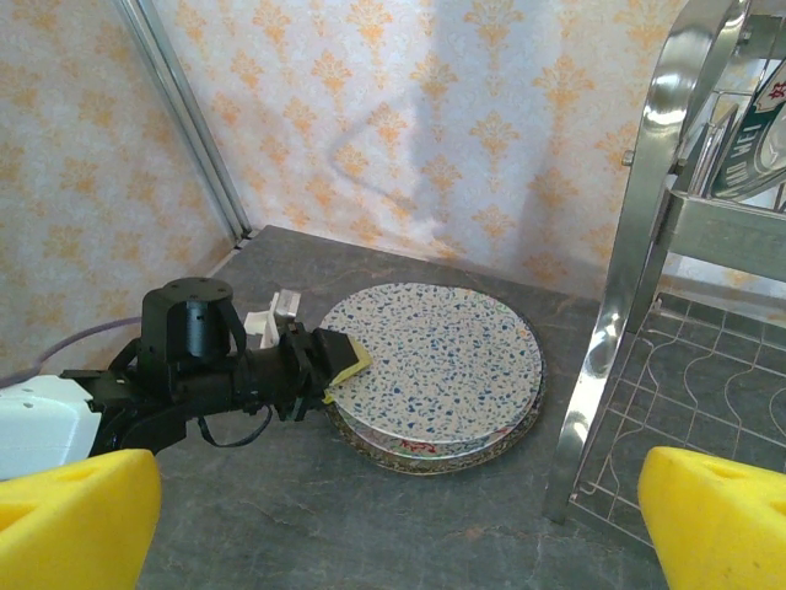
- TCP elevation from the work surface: 405 mm
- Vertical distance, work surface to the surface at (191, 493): 0 mm
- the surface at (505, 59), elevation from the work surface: 302 mm
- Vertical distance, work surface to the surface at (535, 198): 141 mm
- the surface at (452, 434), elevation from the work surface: 31 mm
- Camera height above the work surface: 495 mm
